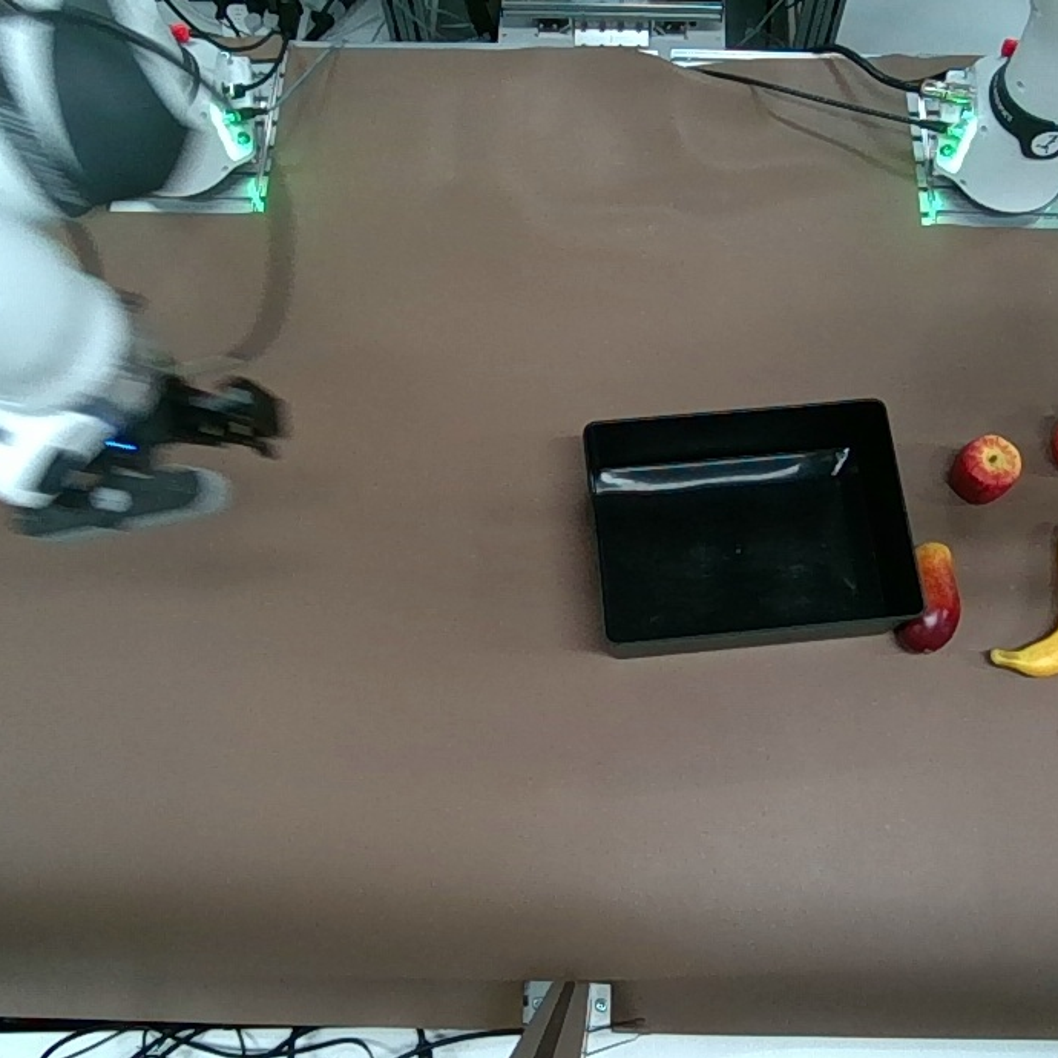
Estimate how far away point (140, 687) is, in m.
1.06
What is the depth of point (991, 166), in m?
1.22
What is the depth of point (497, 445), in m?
1.16
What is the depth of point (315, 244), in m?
1.24
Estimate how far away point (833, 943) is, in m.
0.98
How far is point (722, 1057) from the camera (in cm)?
95.7
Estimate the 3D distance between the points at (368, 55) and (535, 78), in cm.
22.8
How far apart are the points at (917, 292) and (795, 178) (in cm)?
21.5
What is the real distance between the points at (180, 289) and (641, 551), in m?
0.65
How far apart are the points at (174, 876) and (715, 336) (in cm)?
83.8
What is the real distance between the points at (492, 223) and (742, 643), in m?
0.60
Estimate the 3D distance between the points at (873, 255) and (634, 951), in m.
0.86
